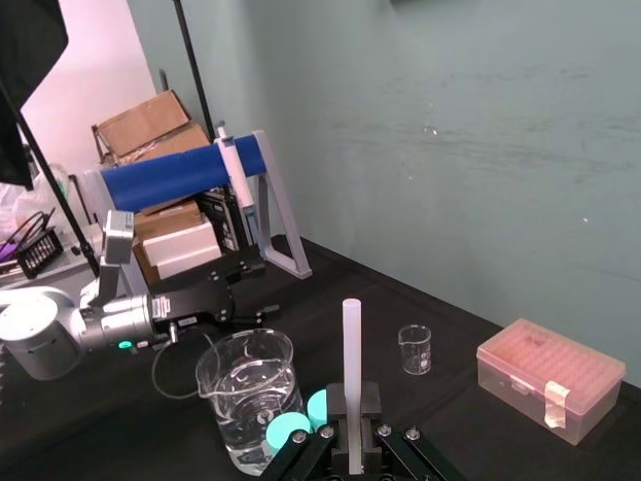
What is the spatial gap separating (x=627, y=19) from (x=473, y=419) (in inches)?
22.04

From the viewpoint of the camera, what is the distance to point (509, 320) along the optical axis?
881 millimetres

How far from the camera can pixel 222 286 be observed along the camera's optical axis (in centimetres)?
51.8

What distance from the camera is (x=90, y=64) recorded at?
7.493 ft

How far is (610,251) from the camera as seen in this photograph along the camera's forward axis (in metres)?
0.657

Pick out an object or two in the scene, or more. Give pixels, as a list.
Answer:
- rod (351, 355)

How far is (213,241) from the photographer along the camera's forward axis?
183.2cm

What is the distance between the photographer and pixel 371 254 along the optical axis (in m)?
1.231

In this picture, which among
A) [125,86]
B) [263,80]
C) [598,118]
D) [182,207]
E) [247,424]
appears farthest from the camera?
[125,86]

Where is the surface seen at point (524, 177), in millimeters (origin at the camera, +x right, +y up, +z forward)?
(374, 115, 736)

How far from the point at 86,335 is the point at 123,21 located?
8.021ft

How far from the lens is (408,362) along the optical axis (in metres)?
0.492

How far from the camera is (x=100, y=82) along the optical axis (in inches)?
91.96

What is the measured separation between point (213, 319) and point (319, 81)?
0.850 m

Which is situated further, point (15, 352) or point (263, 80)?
point (263, 80)

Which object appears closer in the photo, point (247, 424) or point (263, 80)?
point (247, 424)

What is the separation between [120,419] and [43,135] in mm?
2327

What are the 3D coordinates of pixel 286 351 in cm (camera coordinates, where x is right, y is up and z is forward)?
(-3.3, -11.0, 39.8)
